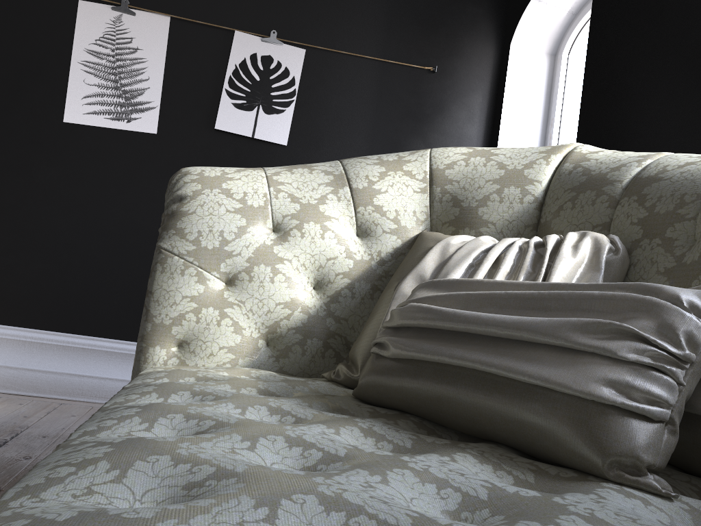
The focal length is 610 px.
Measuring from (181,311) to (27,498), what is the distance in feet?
3.32

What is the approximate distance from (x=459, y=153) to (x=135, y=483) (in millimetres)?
1367

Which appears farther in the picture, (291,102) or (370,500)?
(291,102)

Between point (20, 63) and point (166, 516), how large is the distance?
3411 mm

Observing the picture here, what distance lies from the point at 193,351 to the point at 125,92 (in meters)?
2.31

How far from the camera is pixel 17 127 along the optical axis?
3.10m

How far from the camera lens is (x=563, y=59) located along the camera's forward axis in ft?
11.9

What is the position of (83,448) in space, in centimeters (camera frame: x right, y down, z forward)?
(-23, 15, 53)

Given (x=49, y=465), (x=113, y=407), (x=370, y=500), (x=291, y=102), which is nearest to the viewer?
(x=370, y=500)

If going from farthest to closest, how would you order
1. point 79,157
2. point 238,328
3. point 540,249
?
point 79,157
point 238,328
point 540,249

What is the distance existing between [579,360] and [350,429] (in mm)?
276

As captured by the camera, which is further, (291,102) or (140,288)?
(291,102)

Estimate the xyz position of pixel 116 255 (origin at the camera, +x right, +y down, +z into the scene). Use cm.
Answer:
(-123, -10, 318)

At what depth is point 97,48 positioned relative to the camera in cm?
320

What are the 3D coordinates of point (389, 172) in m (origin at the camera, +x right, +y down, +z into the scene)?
(0.10, -0.27, 1.62)

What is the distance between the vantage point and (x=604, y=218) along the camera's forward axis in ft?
4.29

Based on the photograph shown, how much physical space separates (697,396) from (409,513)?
0.48 m

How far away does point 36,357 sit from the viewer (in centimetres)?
305

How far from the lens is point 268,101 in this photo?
3.39 metres

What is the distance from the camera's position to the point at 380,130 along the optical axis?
11.6 ft

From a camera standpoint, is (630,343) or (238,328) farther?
(238,328)

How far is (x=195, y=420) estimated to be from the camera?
679 mm

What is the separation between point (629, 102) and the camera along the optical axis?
96.9 inches
